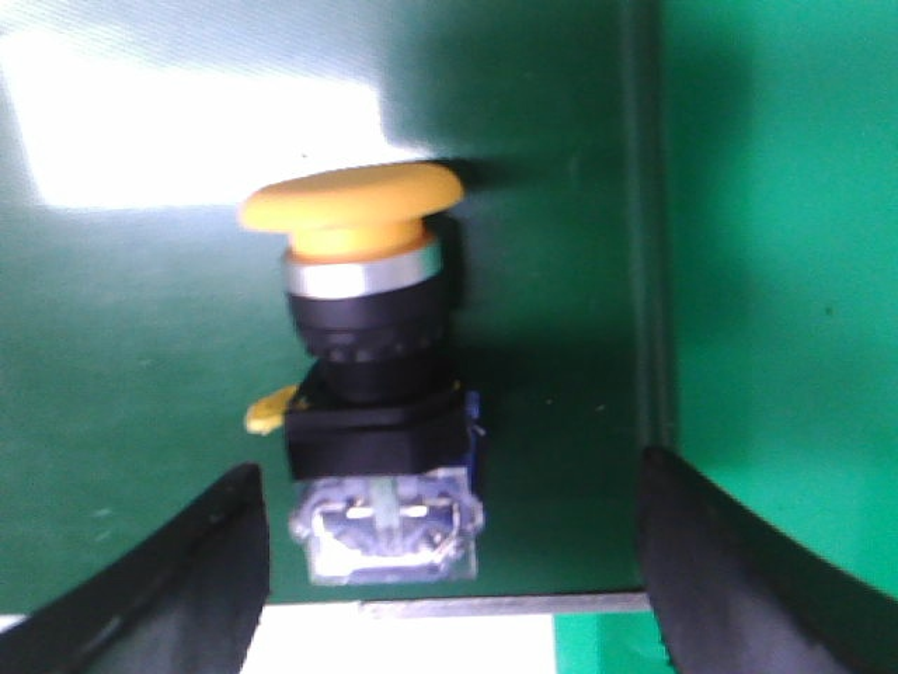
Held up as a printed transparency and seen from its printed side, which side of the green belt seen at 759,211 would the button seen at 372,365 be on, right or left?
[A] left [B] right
[A]

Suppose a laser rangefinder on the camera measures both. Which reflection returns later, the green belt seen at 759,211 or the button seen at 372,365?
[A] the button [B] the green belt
[B]

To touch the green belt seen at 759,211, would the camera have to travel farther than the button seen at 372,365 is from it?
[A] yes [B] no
[A]

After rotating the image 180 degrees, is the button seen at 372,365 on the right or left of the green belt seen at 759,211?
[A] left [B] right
[B]

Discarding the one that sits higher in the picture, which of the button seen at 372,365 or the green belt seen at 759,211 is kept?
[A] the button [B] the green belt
[A]

